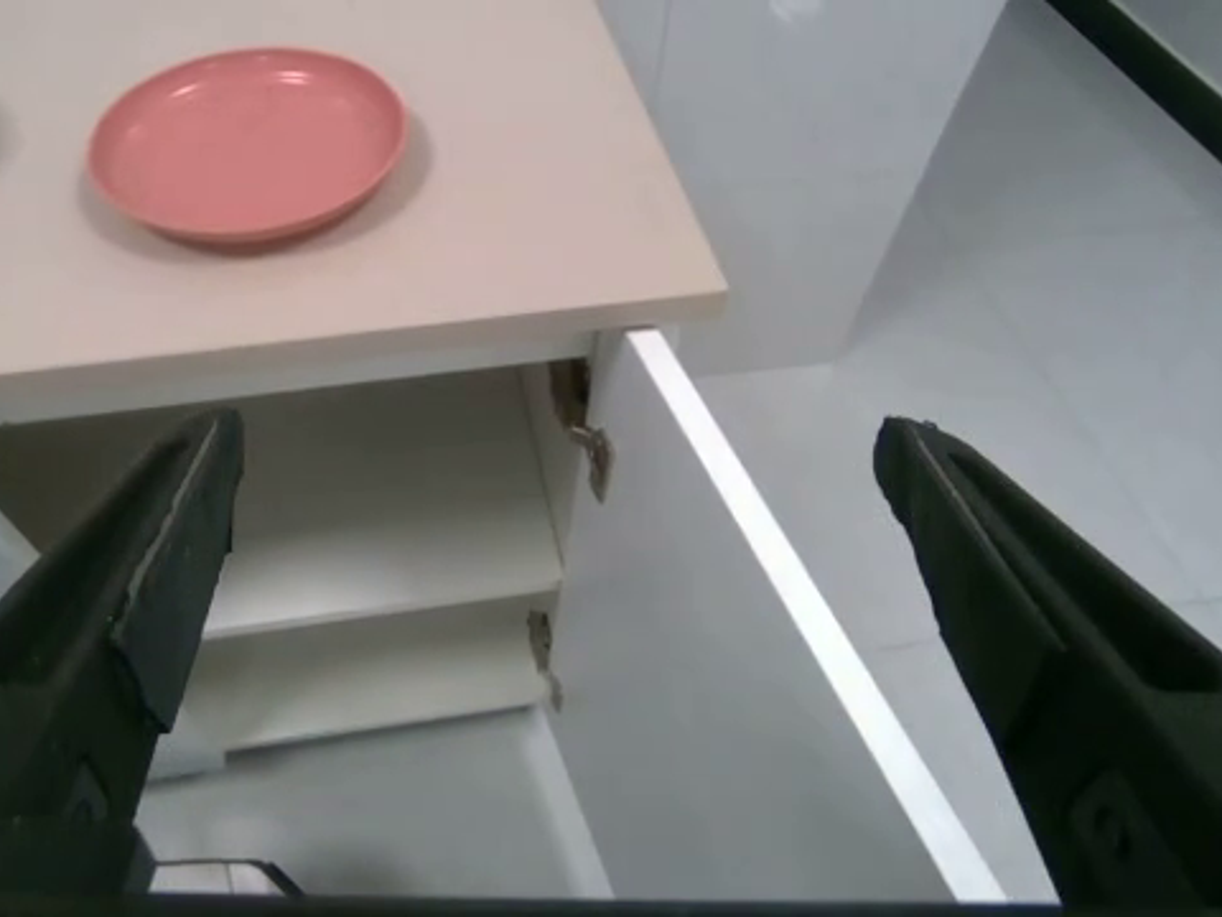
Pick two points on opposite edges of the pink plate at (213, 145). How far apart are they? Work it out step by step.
True size ≈ 17.4 cm
Opposite edges: (92, 145), (403, 145)
Size in pixels = 403 - 92 = 311 px
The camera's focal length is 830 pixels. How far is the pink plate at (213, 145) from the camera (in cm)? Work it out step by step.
Distance from the camera = focal length · true size / size in pixels = 830 · 17.4 / 311 = 46.4 cm
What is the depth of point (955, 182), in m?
1.68
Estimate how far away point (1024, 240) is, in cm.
159.6
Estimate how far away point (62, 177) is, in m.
0.47
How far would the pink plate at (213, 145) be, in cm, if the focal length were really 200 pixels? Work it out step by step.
Distance from the camera = focal length · true size / size in pixels = 200 · 17.4 / 311 = 11.2 cm
